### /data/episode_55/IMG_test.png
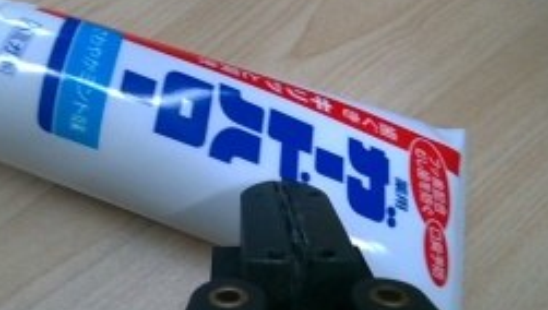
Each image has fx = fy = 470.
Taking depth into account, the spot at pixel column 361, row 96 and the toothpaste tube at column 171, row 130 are 74 millimeters apart.
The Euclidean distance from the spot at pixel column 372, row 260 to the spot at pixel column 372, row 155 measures 26 millimeters.
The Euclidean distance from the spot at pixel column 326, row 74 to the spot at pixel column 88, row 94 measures 82 millimeters.
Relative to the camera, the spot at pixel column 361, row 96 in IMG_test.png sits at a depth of 156 millimeters.
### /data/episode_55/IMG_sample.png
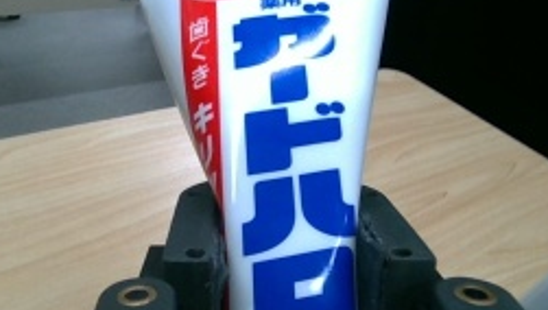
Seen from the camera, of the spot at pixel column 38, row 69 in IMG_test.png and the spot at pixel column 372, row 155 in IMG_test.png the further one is the spot at pixel column 372, row 155 in IMG_test.png.
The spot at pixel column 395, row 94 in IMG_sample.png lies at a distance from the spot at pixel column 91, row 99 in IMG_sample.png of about 1133 millimeters.
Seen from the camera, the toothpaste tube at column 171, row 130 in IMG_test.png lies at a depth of 103 millimeters.
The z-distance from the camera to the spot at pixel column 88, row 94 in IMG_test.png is 100 millimeters.
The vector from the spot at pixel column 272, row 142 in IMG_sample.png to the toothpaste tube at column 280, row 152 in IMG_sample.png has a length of 2 millimeters.
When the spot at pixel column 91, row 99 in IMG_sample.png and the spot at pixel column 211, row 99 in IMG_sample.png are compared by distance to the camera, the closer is the spot at pixel column 211, row 99 in IMG_sample.png.
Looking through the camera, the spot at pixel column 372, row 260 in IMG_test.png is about 109 millimeters away.
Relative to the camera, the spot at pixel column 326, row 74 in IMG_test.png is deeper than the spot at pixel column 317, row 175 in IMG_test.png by 47 millimeters.
